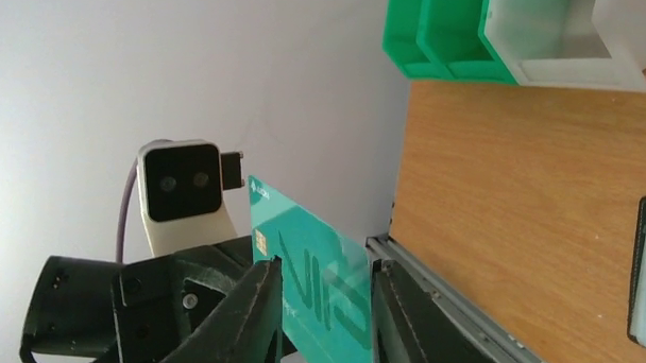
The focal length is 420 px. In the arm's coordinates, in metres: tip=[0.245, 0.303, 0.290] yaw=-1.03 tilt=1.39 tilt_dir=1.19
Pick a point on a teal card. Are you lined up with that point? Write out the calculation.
Teal card: at (325, 266)
Going straight down, the gripper lands at: (354, 282)
Error right in the image: about -0.015 m
Error up in the image: about 0.006 m
Image right, in the arm's axes = (cos(yaw), sin(yaw)) = (cos(-1.03), sin(-1.03)) = (0.515, -0.857)
Image up, in the arm's axes = (-sin(yaw), cos(yaw)) = (0.857, 0.515)
Move = error right * image right + error up * image up = -0.015 * (0.515, -0.857) + 0.006 * (0.857, 0.515) = (-0.003, 0.016) m
Target = tip + move = (0.245, 0.303) + (-0.003, 0.016) = (0.242, 0.319) m
Length of the move = sqrt((-0.003)^2 + 0.016^2) = 0.016 m
Lined up (within 0.02 m)? 0.016 < 0.02, so yes
